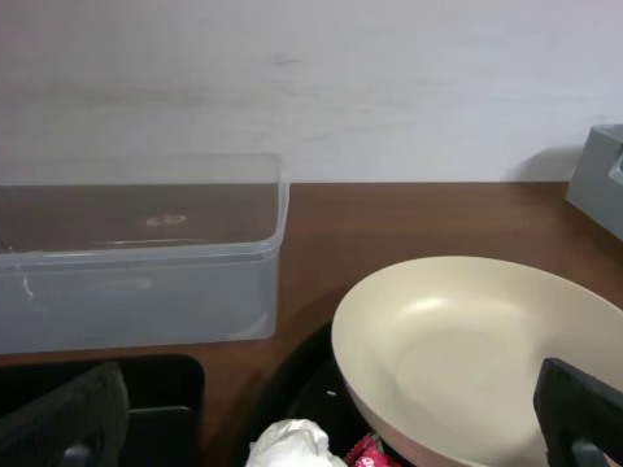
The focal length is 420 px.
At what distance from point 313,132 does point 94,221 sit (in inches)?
11.83

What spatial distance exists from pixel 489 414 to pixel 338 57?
0.45 m

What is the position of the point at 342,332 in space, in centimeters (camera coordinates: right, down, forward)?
(2.1, 6.7, 28.4)

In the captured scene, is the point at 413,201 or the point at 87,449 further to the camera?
the point at 413,201

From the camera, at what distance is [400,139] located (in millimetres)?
600

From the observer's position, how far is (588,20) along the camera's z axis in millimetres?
517

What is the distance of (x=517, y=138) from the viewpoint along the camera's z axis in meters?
0.59

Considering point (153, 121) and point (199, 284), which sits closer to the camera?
point (199, 284)

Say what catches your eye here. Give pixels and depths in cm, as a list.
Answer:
- tissue (295, 445): 21.1 cm
- tub (100, 260): 28.2 cm

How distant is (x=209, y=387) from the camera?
309 millimetres

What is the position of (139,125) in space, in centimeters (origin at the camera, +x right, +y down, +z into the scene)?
(-23.8, -15.0, 59.6)

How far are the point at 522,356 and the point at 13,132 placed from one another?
687 mm

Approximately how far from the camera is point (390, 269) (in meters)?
0.34

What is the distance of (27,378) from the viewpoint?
27.4 centimetres

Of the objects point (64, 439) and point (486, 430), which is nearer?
point (64, 439)

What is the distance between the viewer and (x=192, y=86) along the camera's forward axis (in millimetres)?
569

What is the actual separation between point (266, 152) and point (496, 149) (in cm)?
33.6

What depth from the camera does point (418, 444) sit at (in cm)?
19.8
